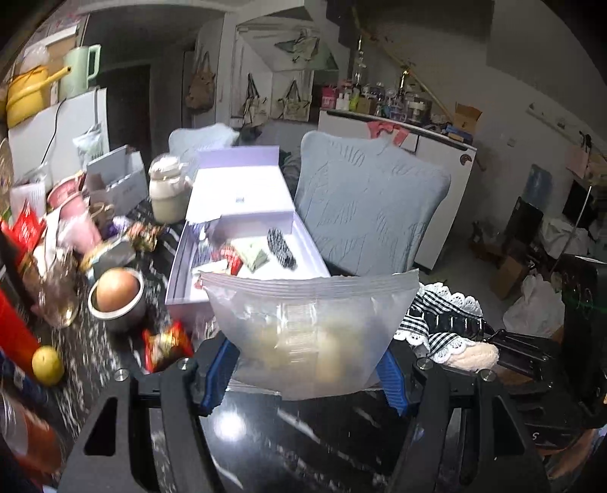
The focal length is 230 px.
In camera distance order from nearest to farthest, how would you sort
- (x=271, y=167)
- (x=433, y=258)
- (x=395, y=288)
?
1. (x=395, y=288)
2. (x=271, y=167)
3. (x=433, y=258)

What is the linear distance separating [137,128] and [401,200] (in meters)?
3.88

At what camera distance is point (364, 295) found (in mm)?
87

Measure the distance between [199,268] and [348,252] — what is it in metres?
0.41

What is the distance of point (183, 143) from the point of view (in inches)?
28.82

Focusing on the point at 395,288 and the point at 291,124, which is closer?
the point at 395,288

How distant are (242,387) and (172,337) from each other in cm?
18.2

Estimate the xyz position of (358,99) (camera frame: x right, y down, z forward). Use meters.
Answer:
(0.412, -1.155, 1.395)

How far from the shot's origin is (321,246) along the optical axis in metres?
0.68

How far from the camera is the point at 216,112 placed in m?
1.62

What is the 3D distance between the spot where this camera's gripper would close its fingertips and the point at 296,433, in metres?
0.17

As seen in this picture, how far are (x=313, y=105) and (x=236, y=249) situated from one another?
261.4 centimetres

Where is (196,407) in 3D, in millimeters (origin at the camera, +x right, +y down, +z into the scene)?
(-35, 49, 59)

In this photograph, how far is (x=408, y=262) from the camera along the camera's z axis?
0.58 m

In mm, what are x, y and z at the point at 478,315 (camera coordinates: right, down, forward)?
(135, 45, 137)

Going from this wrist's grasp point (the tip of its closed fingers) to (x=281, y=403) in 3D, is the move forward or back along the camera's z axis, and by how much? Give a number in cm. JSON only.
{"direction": "forward", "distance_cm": 9.2}

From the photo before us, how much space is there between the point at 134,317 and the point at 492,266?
264.7 cm

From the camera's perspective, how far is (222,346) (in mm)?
87

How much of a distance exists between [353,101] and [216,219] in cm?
156.5

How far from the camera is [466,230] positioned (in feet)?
6.88

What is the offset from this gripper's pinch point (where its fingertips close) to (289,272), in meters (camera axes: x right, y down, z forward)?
(-0.022, -0.008, 0.273)

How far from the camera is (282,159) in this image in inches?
81.97

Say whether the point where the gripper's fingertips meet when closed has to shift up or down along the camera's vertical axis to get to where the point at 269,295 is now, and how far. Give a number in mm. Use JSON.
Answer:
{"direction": "up", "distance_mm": 21}

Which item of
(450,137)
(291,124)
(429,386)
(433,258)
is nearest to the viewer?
(429,386)

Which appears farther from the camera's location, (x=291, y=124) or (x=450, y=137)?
(x=291, y=124)

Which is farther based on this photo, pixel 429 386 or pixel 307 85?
pixel 307 85

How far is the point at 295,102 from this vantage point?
2.17m
